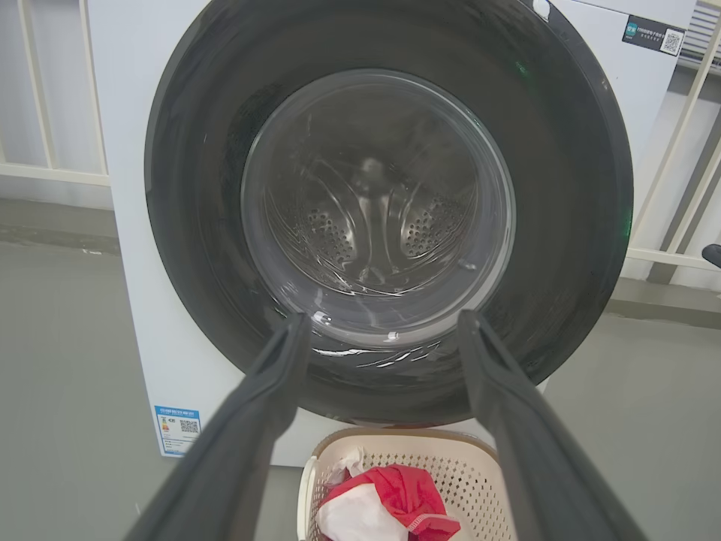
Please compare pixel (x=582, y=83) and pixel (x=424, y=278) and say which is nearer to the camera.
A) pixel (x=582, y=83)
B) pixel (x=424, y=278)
A
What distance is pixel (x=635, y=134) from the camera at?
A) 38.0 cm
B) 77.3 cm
A
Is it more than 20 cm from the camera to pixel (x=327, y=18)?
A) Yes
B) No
A
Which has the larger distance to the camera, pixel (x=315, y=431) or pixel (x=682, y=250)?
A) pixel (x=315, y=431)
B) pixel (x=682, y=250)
B
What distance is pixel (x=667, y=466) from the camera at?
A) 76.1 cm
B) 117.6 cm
A
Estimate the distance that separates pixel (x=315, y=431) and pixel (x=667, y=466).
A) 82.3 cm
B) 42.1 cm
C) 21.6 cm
A
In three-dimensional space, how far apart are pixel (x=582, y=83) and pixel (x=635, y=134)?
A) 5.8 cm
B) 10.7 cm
B
